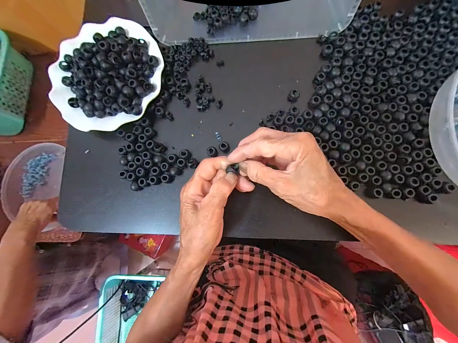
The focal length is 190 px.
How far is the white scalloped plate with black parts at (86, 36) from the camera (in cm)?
29.4
